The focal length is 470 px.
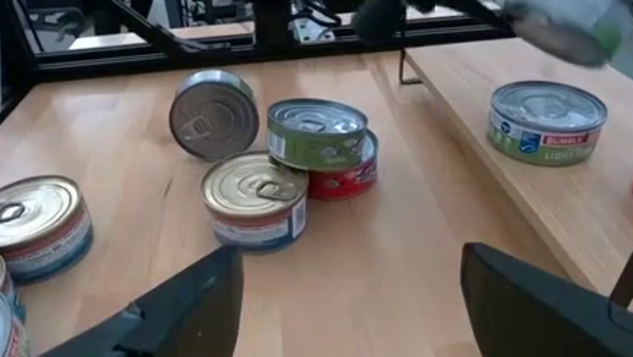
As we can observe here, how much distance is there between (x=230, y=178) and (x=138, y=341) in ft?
1.044

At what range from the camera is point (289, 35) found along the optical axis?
0.678m

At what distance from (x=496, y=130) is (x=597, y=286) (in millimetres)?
153

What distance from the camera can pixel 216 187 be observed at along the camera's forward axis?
368 millimetres

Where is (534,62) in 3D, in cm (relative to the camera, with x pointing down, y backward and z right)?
(-12.9, -53.1, 24.2)

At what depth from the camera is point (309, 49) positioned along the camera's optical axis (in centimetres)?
69.3

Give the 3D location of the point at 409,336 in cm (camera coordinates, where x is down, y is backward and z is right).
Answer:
(10.1, -30.2, 5.9)

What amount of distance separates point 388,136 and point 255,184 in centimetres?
18.8

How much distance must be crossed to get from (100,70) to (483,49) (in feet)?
1.708

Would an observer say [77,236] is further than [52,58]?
No

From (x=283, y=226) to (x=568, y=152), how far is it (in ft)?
0.735

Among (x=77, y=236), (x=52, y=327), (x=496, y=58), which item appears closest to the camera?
(x=52, y=327)

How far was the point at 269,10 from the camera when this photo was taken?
0.653 metres

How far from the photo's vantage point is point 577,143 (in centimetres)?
36.0

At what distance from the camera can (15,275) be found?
0.336 m

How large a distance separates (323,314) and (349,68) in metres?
0.422

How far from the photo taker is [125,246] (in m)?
0.378

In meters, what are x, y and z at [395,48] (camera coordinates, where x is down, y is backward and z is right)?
(-0.193, -0.706, 0.116)

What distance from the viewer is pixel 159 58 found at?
674 mm

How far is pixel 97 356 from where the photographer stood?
0.191ft

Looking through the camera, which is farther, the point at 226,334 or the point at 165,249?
the point at 165,249

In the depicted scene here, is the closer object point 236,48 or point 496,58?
point 496,58

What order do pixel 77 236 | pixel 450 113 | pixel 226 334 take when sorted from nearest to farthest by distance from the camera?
pixel 226 334, pixel 77 236, pixel 450 113
